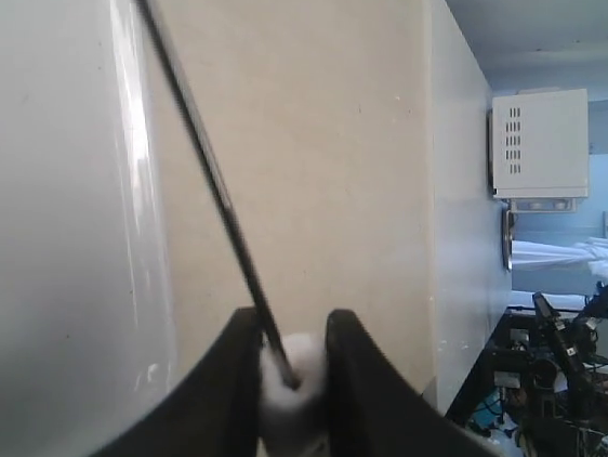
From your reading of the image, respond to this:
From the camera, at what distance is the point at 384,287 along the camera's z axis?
2.124ft

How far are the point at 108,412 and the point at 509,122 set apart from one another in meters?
1.46

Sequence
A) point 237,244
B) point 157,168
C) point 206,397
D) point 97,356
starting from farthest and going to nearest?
point 237,244
point 157,168
point 97,356
point 206,397

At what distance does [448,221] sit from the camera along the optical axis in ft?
3.35

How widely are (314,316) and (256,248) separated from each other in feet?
0.37

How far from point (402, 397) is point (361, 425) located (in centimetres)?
1.1

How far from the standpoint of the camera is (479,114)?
4.742ft

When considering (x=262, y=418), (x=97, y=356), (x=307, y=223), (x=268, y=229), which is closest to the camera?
(x=262, y=418)

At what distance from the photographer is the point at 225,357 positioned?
0.09 m

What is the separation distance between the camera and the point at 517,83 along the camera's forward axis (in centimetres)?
181.3

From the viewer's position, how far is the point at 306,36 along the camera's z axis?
1.508 feet

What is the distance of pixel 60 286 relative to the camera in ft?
0.73

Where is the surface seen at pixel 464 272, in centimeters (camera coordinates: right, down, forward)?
(34.8, 9.4, 117.5)

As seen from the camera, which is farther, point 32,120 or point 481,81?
point 481,81

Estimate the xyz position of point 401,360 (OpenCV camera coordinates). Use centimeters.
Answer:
(12.7, 17.0, 70.6)

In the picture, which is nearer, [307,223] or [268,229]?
[268,229]

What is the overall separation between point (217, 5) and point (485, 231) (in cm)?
128.1

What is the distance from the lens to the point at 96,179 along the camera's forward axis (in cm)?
23.9

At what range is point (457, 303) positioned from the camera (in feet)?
3.53

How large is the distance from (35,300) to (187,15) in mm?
185

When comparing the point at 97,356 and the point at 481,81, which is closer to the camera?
the point at 97,356

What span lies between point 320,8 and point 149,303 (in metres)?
0.34

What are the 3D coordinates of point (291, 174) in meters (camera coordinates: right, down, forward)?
(-0.010, -0.043, 0.427)
